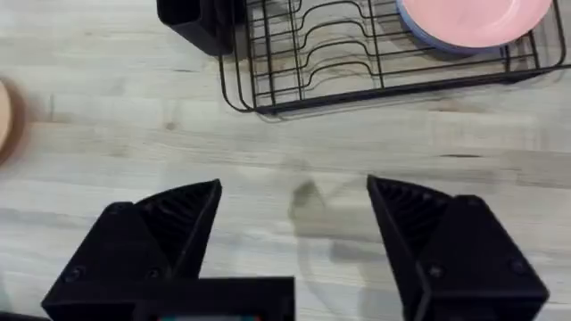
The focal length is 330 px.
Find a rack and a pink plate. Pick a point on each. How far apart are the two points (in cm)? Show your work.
Rack: pixel (327, 53), depth ≈ 46.3 cm
Pink plate: pixel (473, 23), depth ≈ 39.9 cm
Offset across the image ≈ 17.1 cm
Depth offset = 46.3 − 39.9 = 6.4 cm
Total distance = √(offset across the image² + depth offset²) = √(17.1² + 6.4²) = 18.3 cm
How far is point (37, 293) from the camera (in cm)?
48.6
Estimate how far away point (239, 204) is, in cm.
46.0
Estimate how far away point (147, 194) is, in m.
0.48
